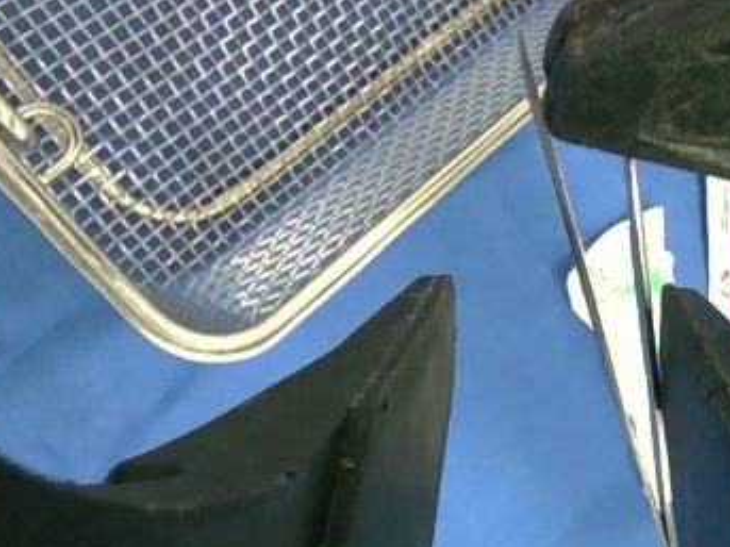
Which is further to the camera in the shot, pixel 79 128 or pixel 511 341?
pixel 511 341

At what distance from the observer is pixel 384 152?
307mm

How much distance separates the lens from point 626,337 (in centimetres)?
38.0

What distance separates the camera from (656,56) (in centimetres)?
9.9

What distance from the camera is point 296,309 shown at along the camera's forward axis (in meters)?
0.249

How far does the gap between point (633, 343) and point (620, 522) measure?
7.9 centimetres

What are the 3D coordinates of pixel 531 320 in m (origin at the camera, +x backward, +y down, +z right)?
(-0.362, 0.019, 0.066)

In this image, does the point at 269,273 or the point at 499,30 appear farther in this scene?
the point at 499,30

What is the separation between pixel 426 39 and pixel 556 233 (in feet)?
0.308

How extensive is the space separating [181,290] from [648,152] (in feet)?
0.658

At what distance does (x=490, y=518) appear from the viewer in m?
0.367

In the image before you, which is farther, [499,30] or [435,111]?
[499,30]

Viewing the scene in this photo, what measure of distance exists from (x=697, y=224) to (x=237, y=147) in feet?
0.680

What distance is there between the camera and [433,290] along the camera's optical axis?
13.8 centimetres

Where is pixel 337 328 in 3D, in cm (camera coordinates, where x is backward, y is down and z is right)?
(-32.8, 1.8, -0.8)

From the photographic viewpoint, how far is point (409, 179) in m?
0.277

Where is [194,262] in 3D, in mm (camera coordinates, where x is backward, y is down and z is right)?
(-303, -4, -51)

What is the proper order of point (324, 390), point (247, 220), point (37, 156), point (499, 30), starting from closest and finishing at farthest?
point (324, 390) < point (37, 156) < point (247, 220) < point (499, 30)

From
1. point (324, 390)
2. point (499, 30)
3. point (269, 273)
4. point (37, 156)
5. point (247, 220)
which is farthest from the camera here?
point (499, 30)

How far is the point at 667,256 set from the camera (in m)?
0.386

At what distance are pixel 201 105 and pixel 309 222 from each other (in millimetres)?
51

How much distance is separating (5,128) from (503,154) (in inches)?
7.18

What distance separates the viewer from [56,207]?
0.222m
